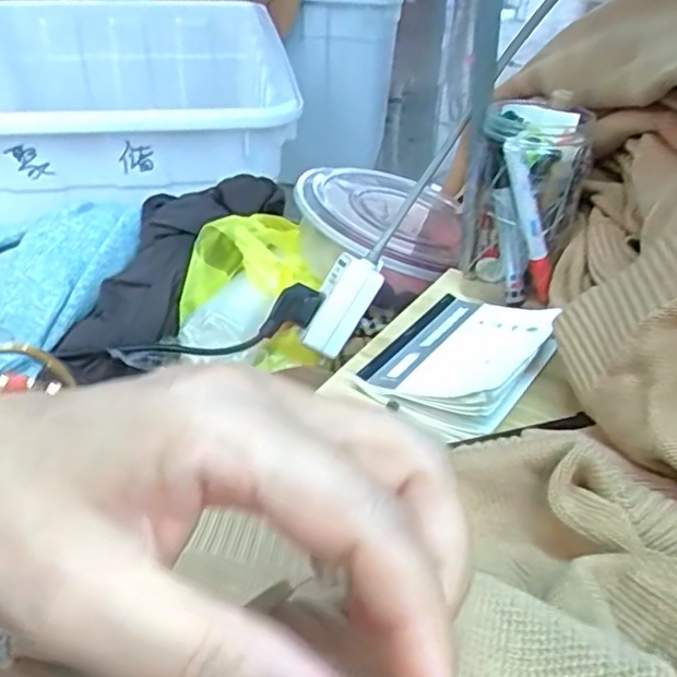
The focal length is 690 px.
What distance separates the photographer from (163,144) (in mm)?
1130

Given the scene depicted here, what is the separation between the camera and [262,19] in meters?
1.671

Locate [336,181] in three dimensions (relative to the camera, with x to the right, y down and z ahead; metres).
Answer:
(-0.002, -0.172, 0.757)

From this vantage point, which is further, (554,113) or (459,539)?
(554,113)

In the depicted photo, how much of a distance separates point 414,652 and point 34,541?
76 millimetres

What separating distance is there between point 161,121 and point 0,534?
1.053 m

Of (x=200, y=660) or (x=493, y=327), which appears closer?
(x=200, y=660)

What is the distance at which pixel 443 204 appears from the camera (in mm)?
794

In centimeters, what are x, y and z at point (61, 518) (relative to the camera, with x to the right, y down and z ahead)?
(-5.4, 3.5, 13.4)

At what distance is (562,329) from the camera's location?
0.454 metres

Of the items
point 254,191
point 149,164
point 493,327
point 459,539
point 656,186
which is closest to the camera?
point 459,539

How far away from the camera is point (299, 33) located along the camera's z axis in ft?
6.830

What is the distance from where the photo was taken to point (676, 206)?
0.419 meters

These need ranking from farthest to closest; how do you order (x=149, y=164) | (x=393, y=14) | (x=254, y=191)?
(x=393, y=14)
(x=149, y=164)
(x=254, y=191)

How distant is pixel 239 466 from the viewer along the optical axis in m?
0.135

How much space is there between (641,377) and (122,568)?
0.321 meters

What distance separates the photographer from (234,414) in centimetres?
13.9

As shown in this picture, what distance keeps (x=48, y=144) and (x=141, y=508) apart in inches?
44.09

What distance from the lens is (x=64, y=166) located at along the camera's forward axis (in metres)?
1.144

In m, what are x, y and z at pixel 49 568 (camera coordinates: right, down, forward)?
(-0.054, 0.043, 0.128)

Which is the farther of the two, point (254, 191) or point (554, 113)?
point (254, 191)

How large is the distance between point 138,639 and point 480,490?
24.3 cm

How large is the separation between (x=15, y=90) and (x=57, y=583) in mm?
1957
